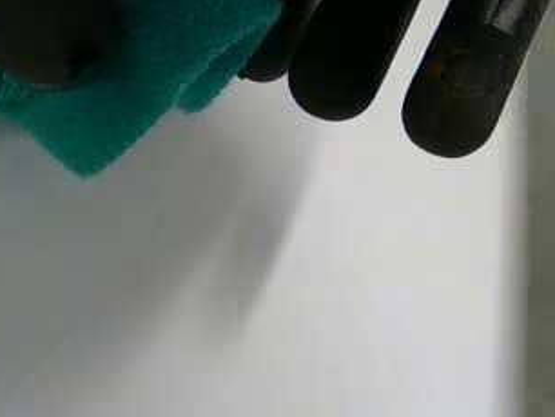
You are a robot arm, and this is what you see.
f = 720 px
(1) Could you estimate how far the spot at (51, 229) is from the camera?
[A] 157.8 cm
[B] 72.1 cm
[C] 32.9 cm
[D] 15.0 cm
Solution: [D]
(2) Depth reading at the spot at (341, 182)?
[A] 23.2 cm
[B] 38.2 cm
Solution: [A]
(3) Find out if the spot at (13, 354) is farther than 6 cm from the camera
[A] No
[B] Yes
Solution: [B]
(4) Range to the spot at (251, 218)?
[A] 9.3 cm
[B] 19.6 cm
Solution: [B]
